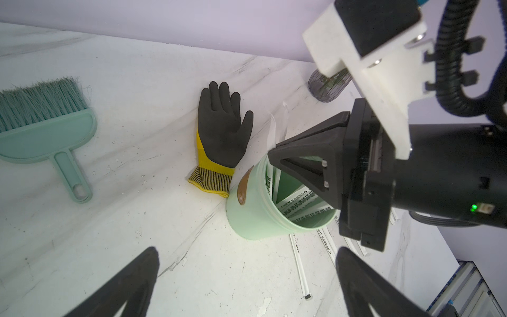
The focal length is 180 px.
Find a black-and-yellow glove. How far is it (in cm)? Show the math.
Pixel: (222, 134)
Edges: (214, 193), (229, 90)
Size in pixels = √((229 - 214)² + (193 - 90)²) = 104 px
Real size ≈ 22.0 cm
Distance = focal length × real size / size in pixels = 180 × 22.0 / 104 = 38.1 cm
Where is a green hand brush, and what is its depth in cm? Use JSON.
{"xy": [48, 123], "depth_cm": 26.1}
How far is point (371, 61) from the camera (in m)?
0.087
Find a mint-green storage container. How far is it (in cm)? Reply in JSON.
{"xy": [256, 219], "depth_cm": 23.1}
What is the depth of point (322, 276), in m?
0.339
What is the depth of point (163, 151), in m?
0.317
